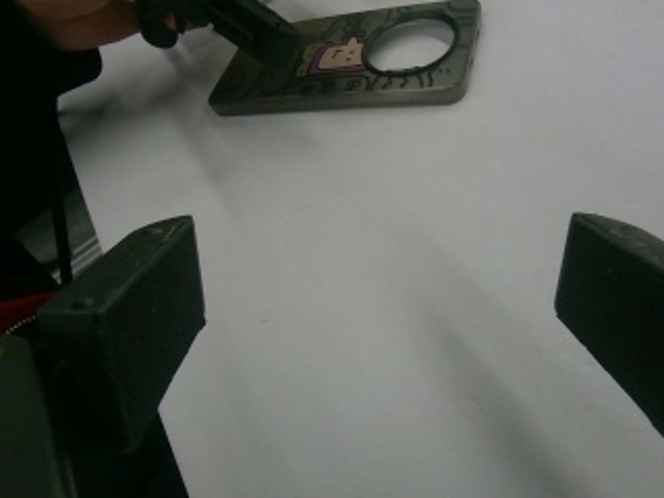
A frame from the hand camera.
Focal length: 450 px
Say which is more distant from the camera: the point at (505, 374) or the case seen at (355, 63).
case seen at (355, 63)
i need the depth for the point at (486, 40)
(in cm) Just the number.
25.0
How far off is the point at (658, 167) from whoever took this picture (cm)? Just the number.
17.3
